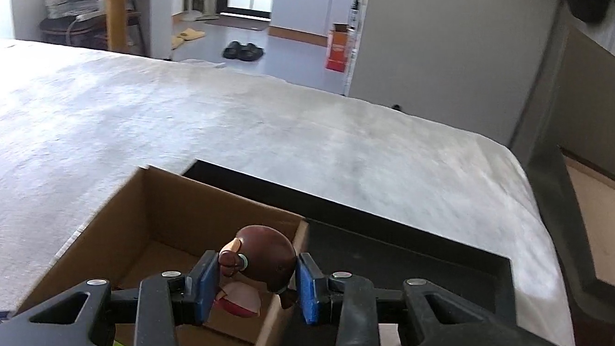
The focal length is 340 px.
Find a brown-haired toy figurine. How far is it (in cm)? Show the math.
Location: (259, 254)
Edge pixels: (255, 315), (257, 225)
Apparent span = √((257 - 255)² + (315 - 225)²) = 90 px
Real span ≈ 3.4 cm
Distance from the camera = focal length · real span / apparent span = 340 · 3.4 / 90 = 12.8 cm
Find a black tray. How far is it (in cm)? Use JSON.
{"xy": [382, 250], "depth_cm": 34.5}
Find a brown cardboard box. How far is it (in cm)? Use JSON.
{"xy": [161, 219], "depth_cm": 29.9}
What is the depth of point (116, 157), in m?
0.443
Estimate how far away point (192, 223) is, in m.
0.289
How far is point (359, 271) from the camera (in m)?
0.322
